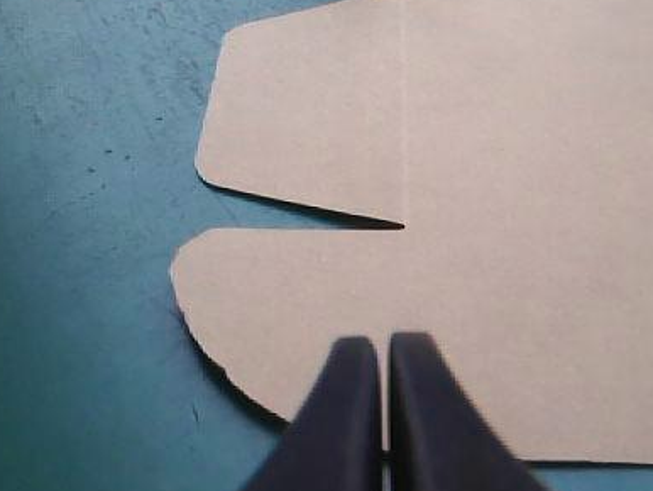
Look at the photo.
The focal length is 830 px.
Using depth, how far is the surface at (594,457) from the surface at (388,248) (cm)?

11.7 cm

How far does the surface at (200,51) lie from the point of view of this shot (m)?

0.454 m

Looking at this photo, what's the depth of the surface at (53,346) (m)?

0.338 m

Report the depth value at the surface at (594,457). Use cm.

29.5 cm

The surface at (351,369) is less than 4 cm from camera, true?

no

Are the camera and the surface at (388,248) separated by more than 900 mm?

no

